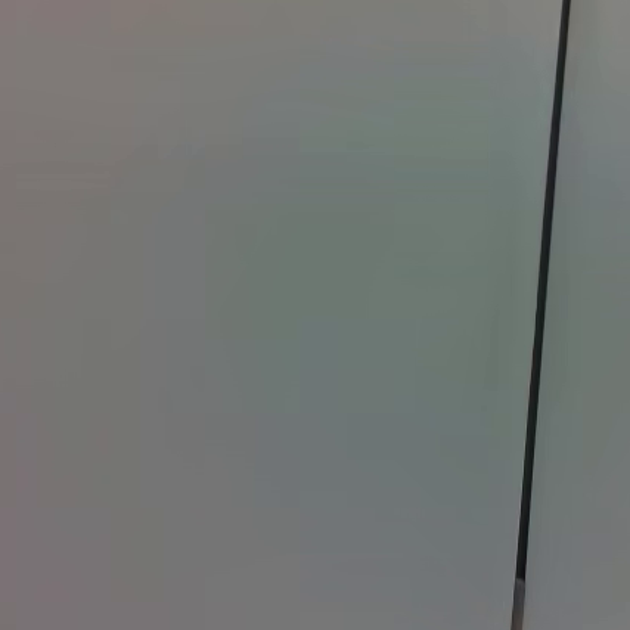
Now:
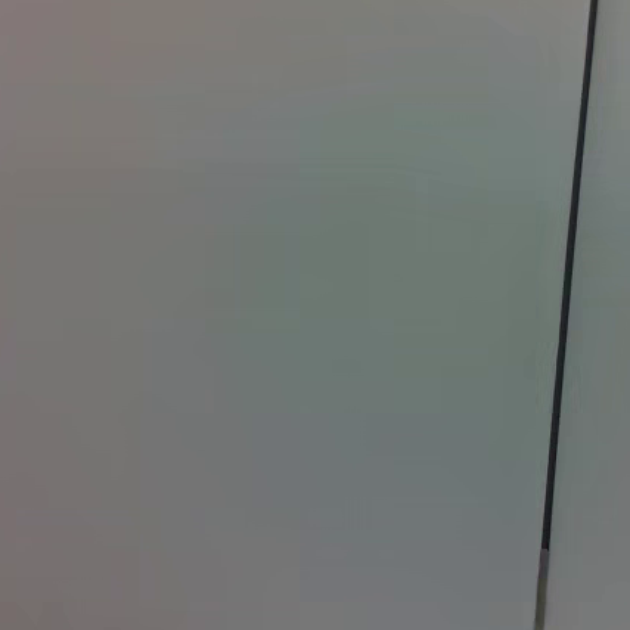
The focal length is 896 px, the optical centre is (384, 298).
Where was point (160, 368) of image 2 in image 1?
[40, 367]
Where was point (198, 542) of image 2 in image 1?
[88, 585]
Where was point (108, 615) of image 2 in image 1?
out of view
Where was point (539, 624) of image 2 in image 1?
out of view
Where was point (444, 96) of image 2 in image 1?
[395, 33]
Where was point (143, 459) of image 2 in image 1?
[19, 482]
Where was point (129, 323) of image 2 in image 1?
[1, 312]
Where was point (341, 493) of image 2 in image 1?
[269, 520]
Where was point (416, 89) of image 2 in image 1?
[361, 23]
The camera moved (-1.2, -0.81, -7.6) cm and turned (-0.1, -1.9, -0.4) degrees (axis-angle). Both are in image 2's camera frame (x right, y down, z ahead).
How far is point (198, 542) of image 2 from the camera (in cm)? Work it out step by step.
In image 1: (88, 585)
Lens distortion: small
With the camera's turn undone = (88, 585) rotated by (0.1, 1.9, 0.4) degrees = (119, 578)
Parallax in x = 119 - 198 = -79 px
Pixels from centre = 119 - 384 = -265 px
Depth = (focal length × move right - pixels from centre × move ahead) / parallax = (896 × (-1.2) - (-265) × (-7.6)) / (-79) = (-1075.2 - 2014) / (-79) = -3089.2 / (-79) = 39.1 cm
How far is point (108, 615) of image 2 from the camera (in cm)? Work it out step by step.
In image 1: out of view, so can't triangulate
Depth by eye ≈ 39.2 cm
